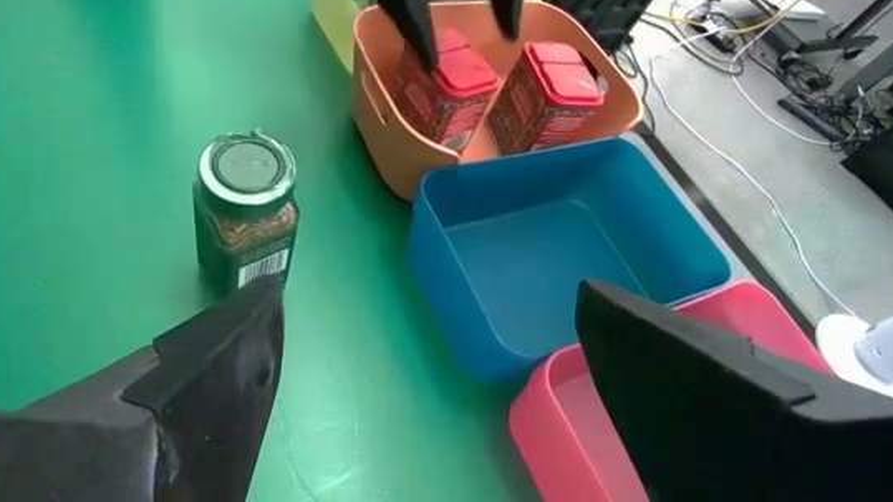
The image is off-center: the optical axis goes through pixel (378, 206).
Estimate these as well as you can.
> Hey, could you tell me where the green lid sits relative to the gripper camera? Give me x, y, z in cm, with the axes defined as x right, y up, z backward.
(-6.4, 1.7, -24.7)
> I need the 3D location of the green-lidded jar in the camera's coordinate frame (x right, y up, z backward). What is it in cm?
(-6.3, -0.4, -24.4)
